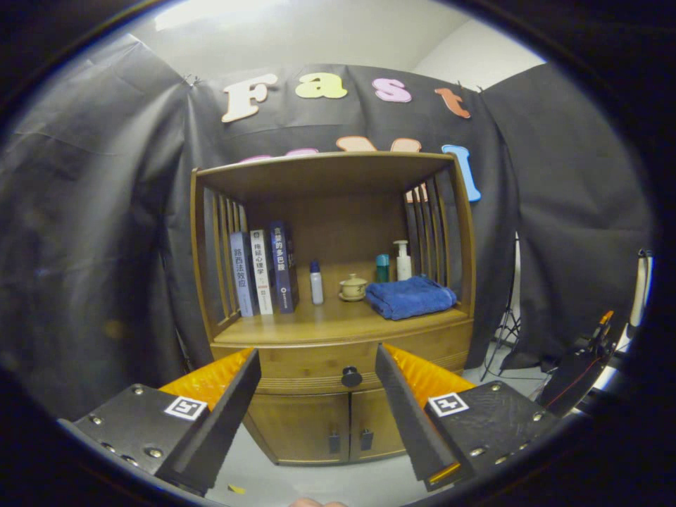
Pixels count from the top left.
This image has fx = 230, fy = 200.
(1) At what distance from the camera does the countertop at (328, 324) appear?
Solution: 489 mm, roughly.
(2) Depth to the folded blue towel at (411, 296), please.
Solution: Roughly 494 mm.
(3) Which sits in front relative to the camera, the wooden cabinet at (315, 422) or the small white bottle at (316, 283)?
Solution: Going with the wooden cabinet.
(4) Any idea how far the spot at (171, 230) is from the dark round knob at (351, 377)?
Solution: It comes to 862 mm.
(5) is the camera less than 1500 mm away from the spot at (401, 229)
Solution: yes
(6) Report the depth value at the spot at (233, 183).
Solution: Roughly 485 mm from the viewpoint.
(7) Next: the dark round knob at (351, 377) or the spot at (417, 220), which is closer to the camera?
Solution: The nearer one is the dark round knob at (351, 377).
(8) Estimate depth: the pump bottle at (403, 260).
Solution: Somewhere near 686 mm.
